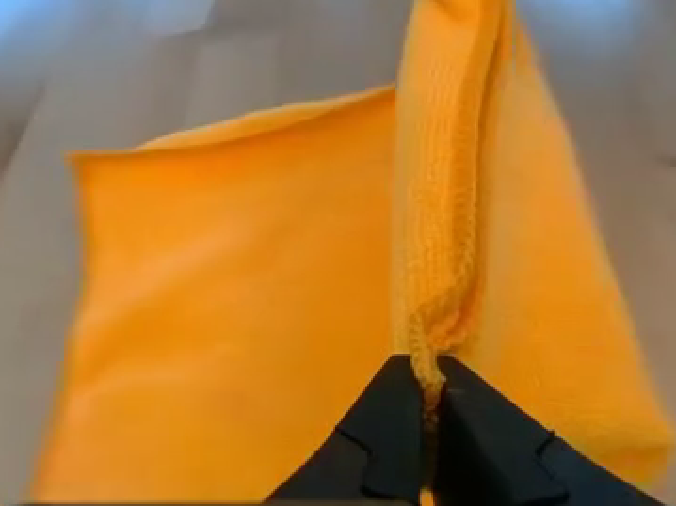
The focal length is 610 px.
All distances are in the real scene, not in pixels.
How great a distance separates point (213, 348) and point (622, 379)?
0.428 ft

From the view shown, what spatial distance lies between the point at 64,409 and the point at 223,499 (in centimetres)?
7.3

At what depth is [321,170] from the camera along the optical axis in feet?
0.825

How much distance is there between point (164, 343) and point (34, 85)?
223 mm

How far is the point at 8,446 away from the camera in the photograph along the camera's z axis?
21.4 centimetres

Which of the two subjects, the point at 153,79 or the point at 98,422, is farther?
the point at 153,79

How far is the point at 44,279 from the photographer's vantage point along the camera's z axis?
26.2cm

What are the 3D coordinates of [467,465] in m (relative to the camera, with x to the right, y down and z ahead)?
(0.016, 0.026, 0.073)

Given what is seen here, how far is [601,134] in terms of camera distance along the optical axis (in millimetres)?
239

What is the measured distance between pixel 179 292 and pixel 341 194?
72mm

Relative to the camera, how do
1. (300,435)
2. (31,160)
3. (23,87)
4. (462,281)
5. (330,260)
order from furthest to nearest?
(23,87), (31,160), (330,260), (300,435), (462,281)

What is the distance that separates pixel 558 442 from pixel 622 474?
10.3 cm

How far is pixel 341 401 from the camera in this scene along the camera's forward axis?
18.6cm

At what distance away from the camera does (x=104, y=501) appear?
18.6 centimetres

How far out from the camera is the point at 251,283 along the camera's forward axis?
224 millimetres

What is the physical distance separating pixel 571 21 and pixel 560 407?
0.208 metres

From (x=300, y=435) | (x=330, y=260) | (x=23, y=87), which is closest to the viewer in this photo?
(x=300, y=435)

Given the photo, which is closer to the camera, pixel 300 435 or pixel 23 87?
pixel 300 435

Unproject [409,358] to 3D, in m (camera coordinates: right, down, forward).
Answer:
(0.012, 0.018, 0.102)

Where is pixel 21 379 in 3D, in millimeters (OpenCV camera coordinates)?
(-118, 48, 232)

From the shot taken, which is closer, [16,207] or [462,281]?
[462,281]

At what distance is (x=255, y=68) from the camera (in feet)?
1.054

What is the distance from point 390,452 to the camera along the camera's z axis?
2.68 inches
